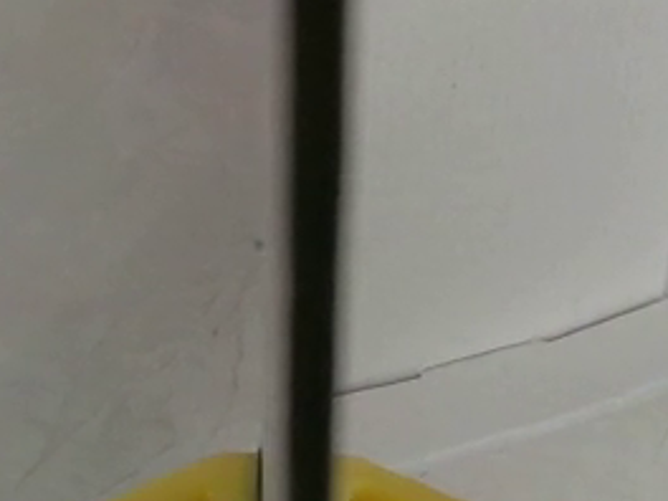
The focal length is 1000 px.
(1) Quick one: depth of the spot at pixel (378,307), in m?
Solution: It's roughly 0.241 meters from the lens.
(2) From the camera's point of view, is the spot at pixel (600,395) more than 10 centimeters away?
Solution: yes
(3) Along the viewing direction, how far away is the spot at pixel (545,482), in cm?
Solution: Looks like 30.5 centimeters.
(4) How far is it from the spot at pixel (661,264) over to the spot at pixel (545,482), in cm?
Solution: About 7.5 centimeters, straight-line.
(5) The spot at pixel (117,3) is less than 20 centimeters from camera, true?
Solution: no
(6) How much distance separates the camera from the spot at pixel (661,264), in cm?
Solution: Roughly 27.5 centimeters.
